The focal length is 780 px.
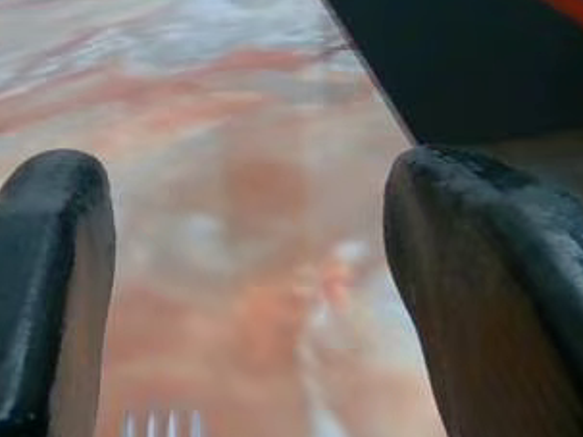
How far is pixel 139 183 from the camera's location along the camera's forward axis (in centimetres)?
32.5

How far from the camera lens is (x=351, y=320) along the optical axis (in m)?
0.238

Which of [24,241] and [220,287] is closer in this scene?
[24,241]

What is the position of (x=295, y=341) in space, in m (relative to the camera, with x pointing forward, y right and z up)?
(0.230, 0.001, -0.036)

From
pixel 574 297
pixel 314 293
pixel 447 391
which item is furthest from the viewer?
pixel 314 293

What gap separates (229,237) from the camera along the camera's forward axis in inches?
11.14

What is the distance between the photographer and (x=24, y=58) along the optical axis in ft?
1.647

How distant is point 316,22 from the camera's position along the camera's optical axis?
0.516 metres

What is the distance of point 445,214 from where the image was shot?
8.3 cm

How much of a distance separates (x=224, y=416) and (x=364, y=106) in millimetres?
221

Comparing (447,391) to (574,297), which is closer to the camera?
(574,297)

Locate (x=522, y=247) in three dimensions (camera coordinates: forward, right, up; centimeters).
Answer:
(7.1, 1.9, -0.3)

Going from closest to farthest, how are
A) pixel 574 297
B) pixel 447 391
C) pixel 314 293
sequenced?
pixel 574 297 < pixel 447 391 < pixel 314 293

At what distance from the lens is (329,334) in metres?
0.232

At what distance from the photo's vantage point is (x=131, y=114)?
39.5cm

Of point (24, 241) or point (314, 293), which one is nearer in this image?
point (24, 241)

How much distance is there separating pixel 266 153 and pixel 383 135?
0.176ft

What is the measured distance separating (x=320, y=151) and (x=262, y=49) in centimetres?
15.4

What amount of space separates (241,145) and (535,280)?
29.2 centimetres

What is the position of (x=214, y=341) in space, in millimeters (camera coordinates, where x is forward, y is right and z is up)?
(230, -23, -37)

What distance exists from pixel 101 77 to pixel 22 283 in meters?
0.411

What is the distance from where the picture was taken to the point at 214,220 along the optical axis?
293mm

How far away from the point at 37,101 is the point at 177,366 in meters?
0.259
